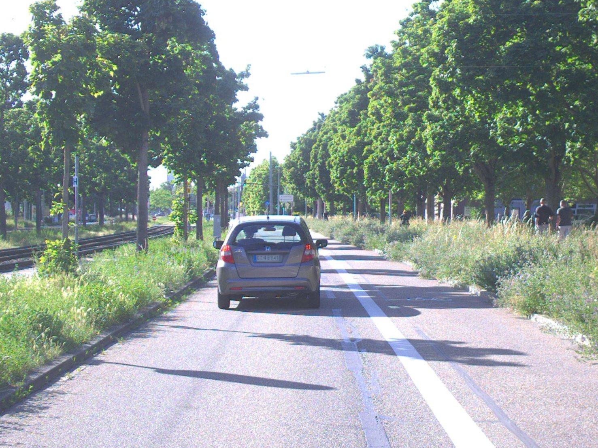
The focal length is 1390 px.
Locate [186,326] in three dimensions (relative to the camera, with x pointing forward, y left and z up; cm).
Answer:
(1895, 154, -139)

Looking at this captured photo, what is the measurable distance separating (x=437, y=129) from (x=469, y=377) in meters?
52.9

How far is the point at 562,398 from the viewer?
11.4m

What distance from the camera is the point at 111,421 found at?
10227 mm

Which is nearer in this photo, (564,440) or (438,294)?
(564,440)

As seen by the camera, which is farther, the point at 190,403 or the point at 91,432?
the point at 190,403

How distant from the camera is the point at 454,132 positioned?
54.6 m

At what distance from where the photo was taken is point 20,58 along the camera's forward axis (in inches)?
2893

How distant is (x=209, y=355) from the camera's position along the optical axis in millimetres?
15054

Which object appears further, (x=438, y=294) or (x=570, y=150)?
(x=570, y=150)

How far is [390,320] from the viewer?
19.8m

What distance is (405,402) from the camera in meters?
11.3

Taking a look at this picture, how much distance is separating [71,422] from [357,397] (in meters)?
2.58

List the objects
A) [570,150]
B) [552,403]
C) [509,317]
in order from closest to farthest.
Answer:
1. [552,403]
2. [509,317]
3. [570,150]

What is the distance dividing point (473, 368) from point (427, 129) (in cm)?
5266

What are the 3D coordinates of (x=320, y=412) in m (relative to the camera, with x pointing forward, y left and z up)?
(10.62, -0.16, -1.44)

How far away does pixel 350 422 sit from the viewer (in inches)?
399

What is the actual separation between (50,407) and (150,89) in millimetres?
20656

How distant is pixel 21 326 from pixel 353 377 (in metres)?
3.38

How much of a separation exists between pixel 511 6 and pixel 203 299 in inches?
799

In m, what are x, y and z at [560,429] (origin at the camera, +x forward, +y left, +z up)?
(9.90, -1.87, -1.46)

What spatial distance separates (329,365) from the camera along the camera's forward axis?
13940 mm

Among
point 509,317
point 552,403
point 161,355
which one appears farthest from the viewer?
point 509,317
